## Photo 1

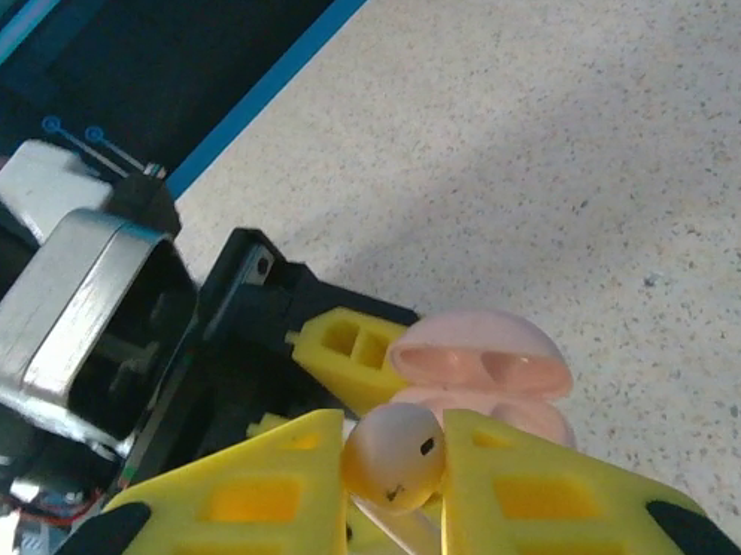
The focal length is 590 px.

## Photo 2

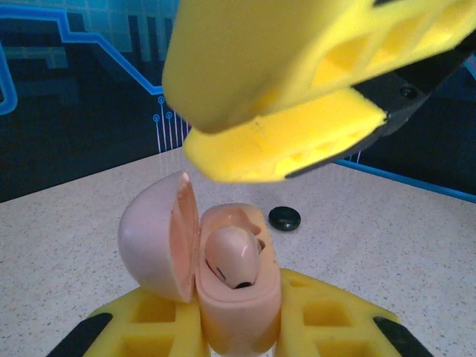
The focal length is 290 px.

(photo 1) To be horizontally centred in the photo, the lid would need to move left.
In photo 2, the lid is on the left.
